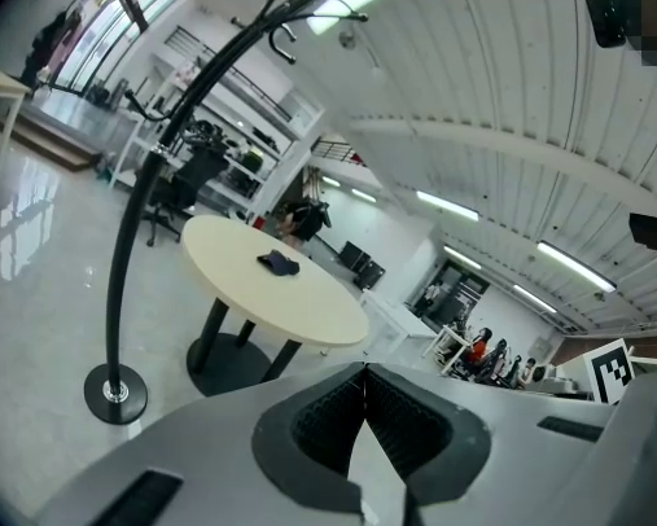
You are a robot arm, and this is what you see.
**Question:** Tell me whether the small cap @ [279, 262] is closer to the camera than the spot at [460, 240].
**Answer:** yes

